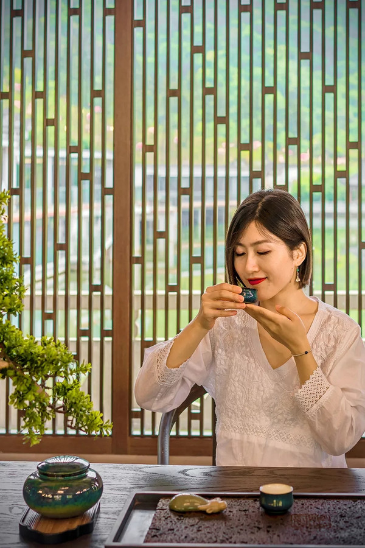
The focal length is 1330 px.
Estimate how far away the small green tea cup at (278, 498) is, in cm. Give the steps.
Endpoints: (259, 498), (293, 498)
True size ≈ 5.0 cm
Size in the image = 293 - 259 = 34 px
Depth = focal length * true size / size in the image = 1330 * 5.0 / 34 = 195.6 cm
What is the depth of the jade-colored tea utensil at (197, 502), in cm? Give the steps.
Endpoints: (169, 502), (226, 505)
True size ≈ 8.7 cm
Size in the image = sqrt((226 - 169)^2 + (505 - 502)^2) = 57 px
Depth = focal length * true size / size in the image = 1330 * 8.7 / 57 = 203.0 cm
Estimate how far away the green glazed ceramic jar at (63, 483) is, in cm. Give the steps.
Endpoints: (22, 486), (103, 486)
True size ≈ 11.9 cm
Size in the image = 103 - 22 = 81 px
Depth = focal length * true size / size in the image = 1330 * 11.9 / 81 = 195.4 cm
